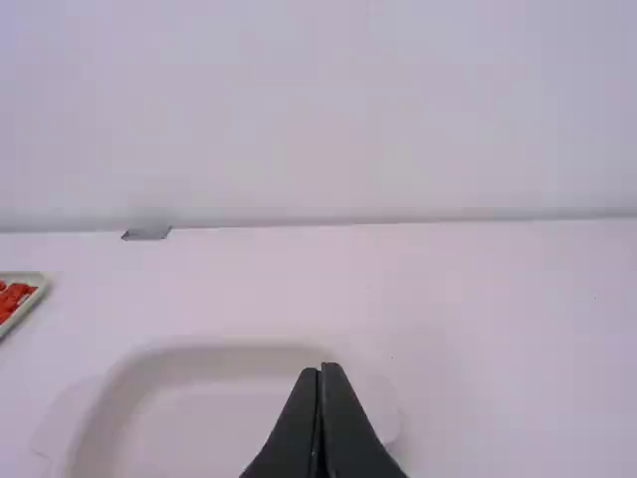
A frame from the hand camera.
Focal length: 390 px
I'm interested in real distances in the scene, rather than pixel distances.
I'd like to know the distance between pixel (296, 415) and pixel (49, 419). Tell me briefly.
Around 276 millimeters.
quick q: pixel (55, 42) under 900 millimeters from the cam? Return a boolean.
true
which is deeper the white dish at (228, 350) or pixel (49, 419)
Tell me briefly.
The farther one is the white dish at (228, 350).
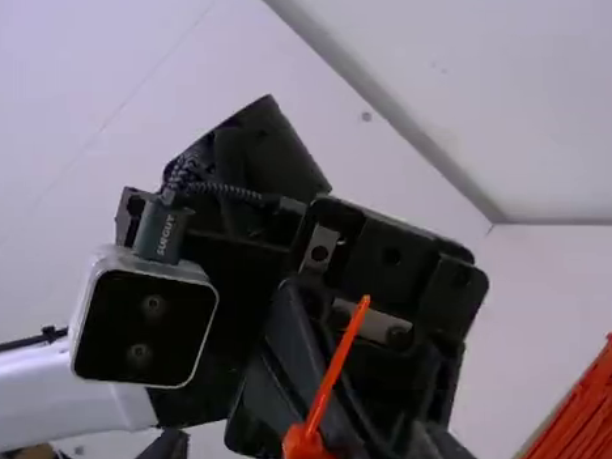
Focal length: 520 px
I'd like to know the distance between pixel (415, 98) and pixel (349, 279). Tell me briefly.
Around 706 millimeters.
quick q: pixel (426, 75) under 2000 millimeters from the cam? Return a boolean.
true
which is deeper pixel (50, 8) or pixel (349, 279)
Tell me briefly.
The farther one is pixel (50, 8).
